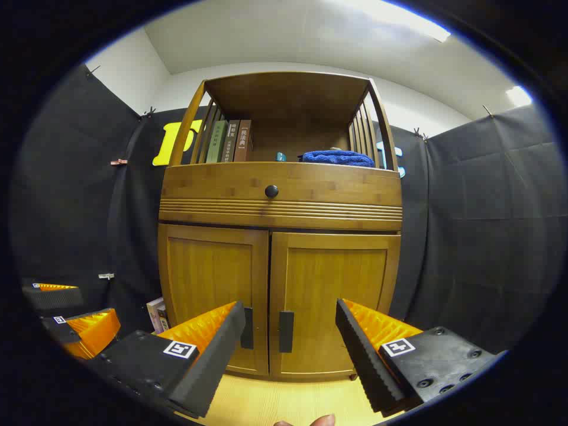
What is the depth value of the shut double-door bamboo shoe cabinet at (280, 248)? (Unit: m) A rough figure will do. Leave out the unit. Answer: 0.37
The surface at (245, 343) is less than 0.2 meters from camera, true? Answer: No
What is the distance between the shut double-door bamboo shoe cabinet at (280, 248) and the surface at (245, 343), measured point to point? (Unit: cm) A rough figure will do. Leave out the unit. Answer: 28
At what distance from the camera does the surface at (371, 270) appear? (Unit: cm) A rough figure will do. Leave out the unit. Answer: 35
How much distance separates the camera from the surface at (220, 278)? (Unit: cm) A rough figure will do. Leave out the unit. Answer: 37
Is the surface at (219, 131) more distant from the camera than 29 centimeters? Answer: Yes
